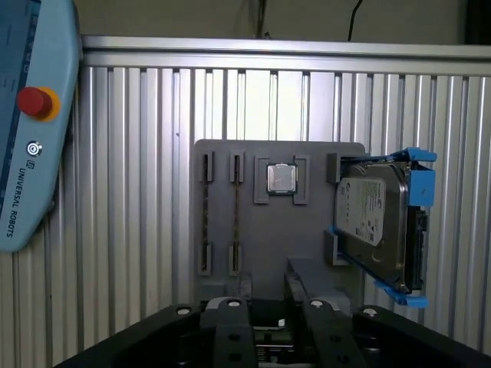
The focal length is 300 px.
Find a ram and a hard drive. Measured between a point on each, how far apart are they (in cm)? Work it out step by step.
Ram: pixel (237, 221), depth: about 36.7 cm
Hard drive: pixel (376, 218), depth: about 26.3 cm
Difference across the image: about 12.4 cm
Depth difference = 36.7 - 26.3 = 10.4 cm
Total distance = sqrt(difference across the image^2 + depth difference^2) = sqrt(12.4^2 + 10.4^2) = 16.2 cm
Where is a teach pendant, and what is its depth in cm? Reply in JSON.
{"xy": [27, 114], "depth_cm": 30.8}
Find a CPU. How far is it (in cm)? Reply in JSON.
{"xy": [281, 178], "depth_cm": 35.6}
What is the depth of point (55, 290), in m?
0.375
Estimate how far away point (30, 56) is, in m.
0.322
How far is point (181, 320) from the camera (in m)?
0.104
